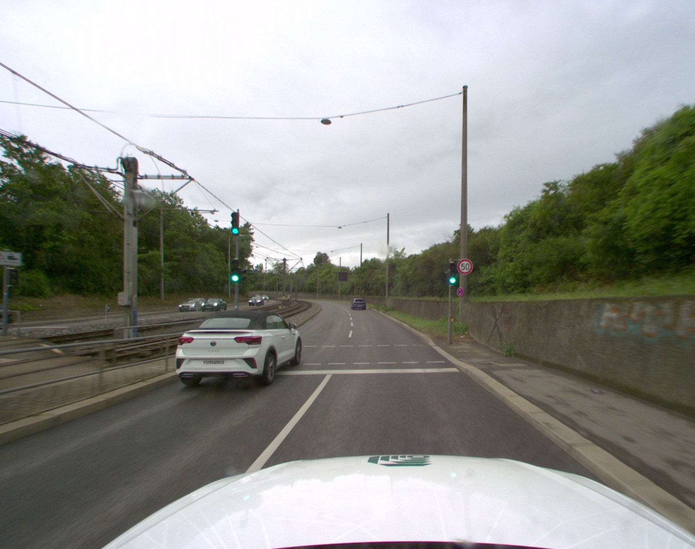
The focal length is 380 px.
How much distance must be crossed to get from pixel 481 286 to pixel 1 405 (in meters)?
16.2

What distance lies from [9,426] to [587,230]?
11.2 m

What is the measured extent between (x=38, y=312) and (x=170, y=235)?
24.2 m

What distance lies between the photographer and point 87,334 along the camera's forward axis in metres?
17.7

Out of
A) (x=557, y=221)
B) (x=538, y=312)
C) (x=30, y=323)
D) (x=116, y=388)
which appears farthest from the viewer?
(x=30, y=323)

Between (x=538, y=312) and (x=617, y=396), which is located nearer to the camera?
(x=617, y=396)

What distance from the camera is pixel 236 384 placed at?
22.2 ft

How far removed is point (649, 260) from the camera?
716 cm

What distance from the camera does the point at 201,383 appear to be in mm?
6597

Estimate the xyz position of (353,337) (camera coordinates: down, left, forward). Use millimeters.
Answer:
(2943, -410, 17511)

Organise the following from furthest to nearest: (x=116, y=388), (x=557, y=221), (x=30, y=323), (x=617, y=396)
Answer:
(x=30, y=323), (x=557, y=221), (x=116, y=388), (x=617, y=396)

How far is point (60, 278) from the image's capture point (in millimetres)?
34638

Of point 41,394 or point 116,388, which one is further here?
point 116,388

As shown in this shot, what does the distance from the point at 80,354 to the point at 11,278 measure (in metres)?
22.7

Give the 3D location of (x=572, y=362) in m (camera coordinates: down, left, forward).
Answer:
(1.80, -4.69, 7.17)

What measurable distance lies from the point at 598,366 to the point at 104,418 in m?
8.14

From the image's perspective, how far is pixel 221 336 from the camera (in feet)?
22.2

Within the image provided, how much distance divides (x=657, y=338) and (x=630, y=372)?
2.55 ft

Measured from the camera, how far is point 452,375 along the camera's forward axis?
8.12 m

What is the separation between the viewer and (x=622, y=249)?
8840 mm

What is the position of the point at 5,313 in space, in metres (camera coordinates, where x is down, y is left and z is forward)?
(1.54, 12.40, 15.59)

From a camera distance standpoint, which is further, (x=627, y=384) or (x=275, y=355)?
(x=275, y=355)

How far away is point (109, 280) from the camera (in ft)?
127
